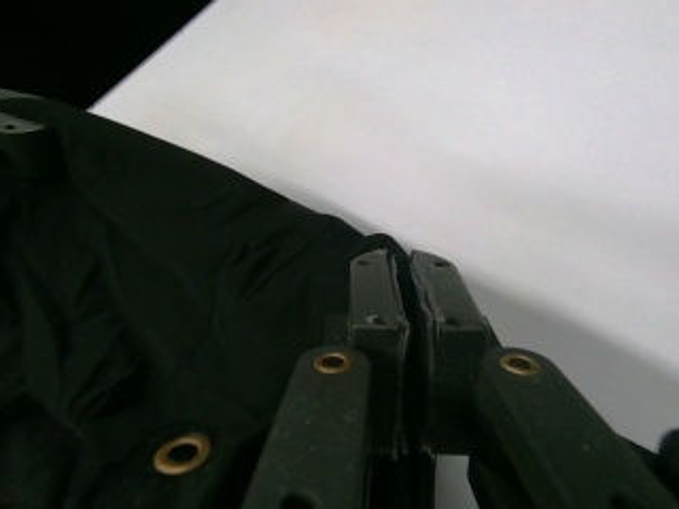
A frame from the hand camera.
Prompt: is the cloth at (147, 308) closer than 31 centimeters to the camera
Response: yes

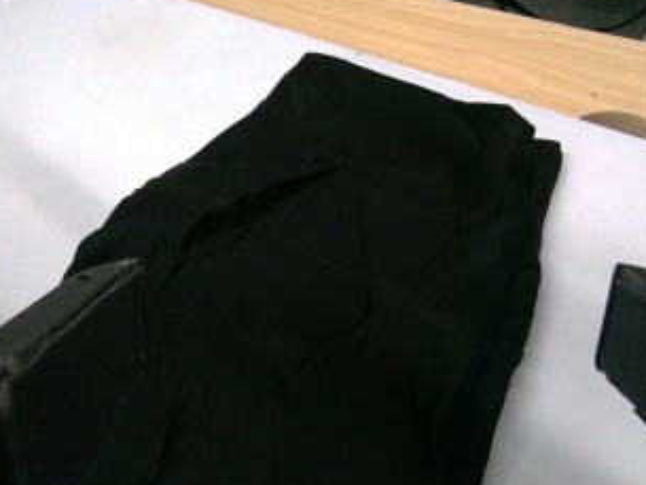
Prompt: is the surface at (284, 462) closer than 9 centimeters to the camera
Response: no

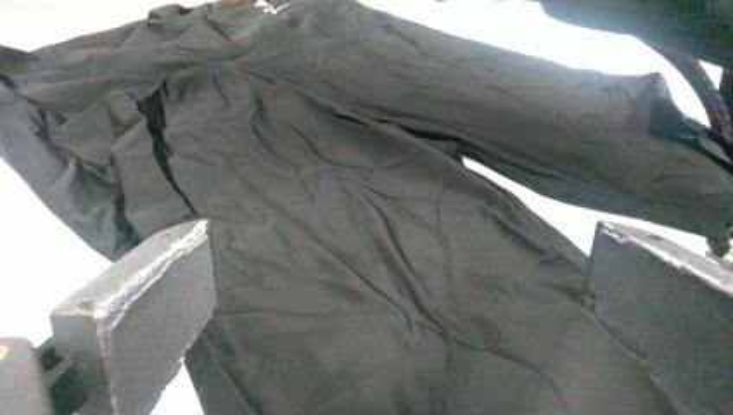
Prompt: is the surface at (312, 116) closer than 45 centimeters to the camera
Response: yes

